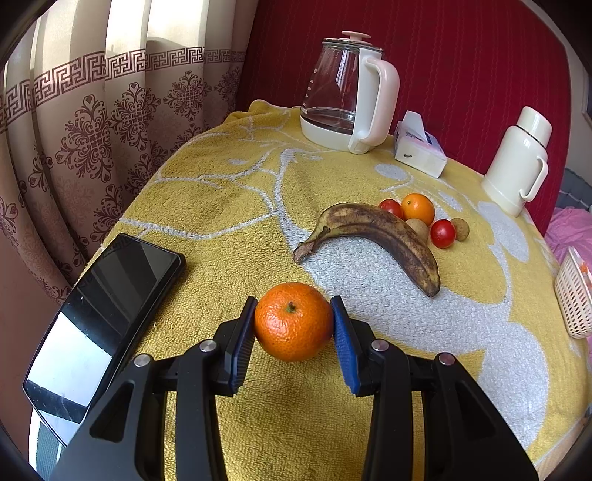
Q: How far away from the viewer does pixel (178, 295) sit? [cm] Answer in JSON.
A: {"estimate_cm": 13.3}
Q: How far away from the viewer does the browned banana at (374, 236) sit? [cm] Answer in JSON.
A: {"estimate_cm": 18.7}
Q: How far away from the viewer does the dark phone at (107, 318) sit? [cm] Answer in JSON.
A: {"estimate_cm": 10.1}
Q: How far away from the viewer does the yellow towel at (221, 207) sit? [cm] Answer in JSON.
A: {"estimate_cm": 20.4}
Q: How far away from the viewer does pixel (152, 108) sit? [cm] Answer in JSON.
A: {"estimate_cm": 43.4}
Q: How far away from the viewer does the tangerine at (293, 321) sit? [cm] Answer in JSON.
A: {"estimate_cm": 9.3}
